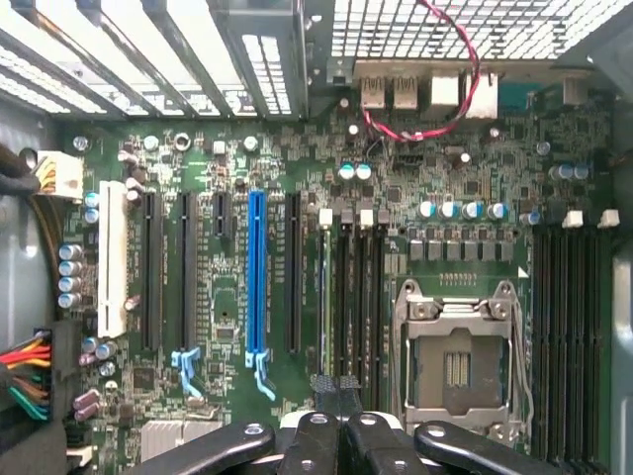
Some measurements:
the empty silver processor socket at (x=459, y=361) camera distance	0.224 meters
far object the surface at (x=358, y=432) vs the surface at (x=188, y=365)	The surface at (x=188, y=365)
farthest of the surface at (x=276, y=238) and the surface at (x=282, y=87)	The surface at (x=276, y=238)
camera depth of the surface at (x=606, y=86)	0.219 meters
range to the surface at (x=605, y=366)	0.227 meters
